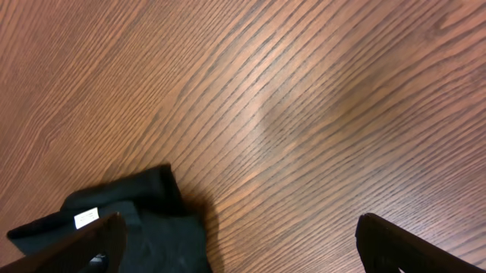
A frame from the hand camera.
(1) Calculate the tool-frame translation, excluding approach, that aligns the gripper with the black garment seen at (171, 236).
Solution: 8.0 cm left and 14.8 cm down, roughly.
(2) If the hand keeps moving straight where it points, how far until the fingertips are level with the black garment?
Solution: The black garment is 13.3 cm ahead.
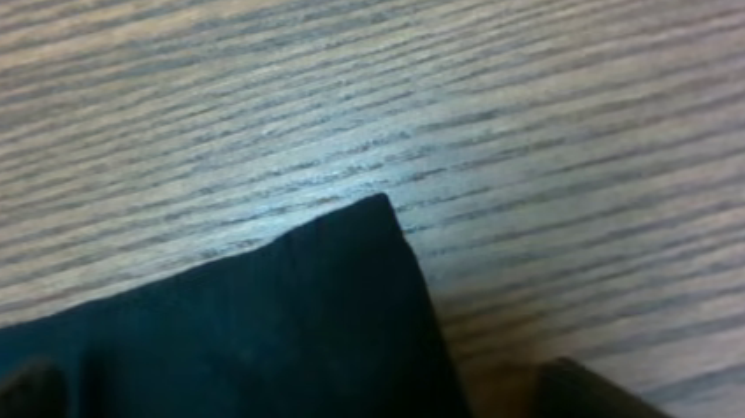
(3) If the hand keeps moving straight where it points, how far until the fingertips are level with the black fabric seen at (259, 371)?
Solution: The black fabric seen at (259, 371) is 0.8 cm ahead.
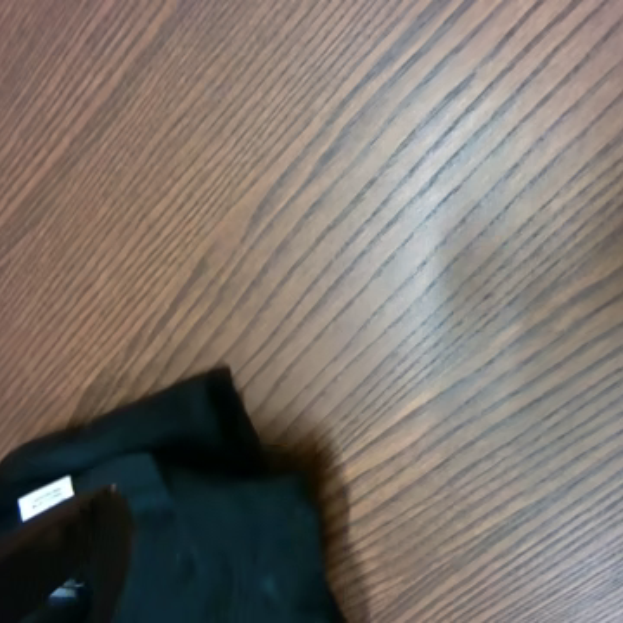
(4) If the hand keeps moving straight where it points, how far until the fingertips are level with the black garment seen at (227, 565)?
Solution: The black garment is 13.4 cm ahead.
